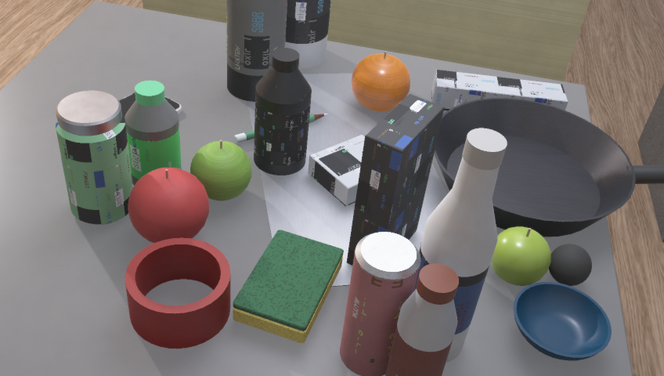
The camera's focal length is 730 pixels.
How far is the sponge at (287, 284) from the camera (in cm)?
72.1
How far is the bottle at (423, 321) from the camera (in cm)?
55.4
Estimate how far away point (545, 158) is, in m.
0.922
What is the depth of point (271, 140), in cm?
82.1
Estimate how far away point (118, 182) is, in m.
0.735
